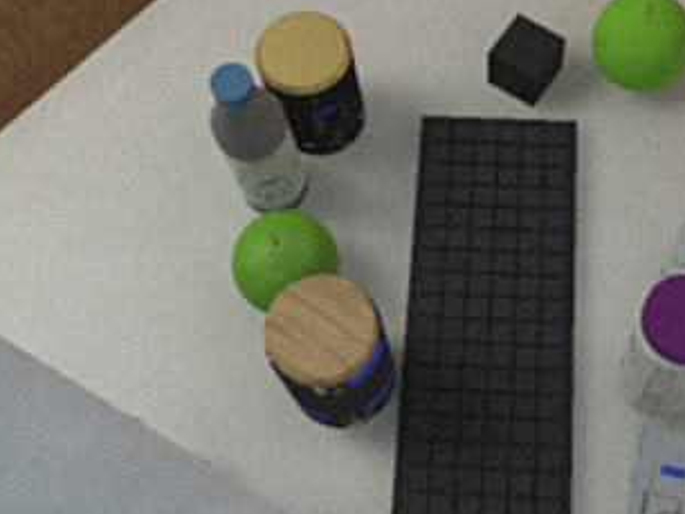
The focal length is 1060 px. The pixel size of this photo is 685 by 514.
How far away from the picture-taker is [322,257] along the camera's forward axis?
2.616 ft

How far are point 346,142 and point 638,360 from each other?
319 mm

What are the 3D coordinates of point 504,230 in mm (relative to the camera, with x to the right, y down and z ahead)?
(129, -21, 840)

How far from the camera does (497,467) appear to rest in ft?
2.531

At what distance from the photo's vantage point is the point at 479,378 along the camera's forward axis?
2.608 ft

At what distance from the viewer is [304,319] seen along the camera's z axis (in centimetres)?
71.0

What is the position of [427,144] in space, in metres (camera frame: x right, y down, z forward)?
(0.071, -0.093, 0.876)

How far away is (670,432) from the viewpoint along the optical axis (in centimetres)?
75.0

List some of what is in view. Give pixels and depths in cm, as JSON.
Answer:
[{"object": "can", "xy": [313, 81], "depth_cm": 79.9}, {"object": "jar", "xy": [674, 344], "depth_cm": 65.1}, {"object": "bottle", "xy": [257, 140], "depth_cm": 77.1}]

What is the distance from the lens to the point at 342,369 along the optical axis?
2.276ft

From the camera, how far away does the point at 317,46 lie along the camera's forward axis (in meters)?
0.811

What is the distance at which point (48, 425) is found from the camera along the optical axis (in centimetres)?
25.3
